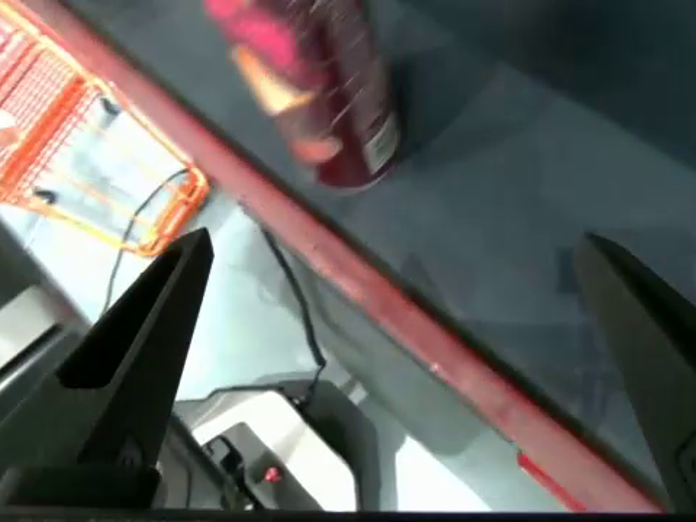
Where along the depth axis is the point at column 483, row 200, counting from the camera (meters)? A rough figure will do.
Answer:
About 0.28 meters from the camera.
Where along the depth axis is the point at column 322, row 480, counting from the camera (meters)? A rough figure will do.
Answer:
About 1.07 meters from the camera.
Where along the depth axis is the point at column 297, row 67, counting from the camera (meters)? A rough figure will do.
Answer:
About 0.18 meters from the camera.
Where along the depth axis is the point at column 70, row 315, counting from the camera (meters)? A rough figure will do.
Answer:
About 0.45 meters from the camera.
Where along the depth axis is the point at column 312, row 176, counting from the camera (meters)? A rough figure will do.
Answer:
About 0.30 meters from the camera.
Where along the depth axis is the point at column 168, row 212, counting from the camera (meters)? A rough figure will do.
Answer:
About 1.63 meters from the camera.
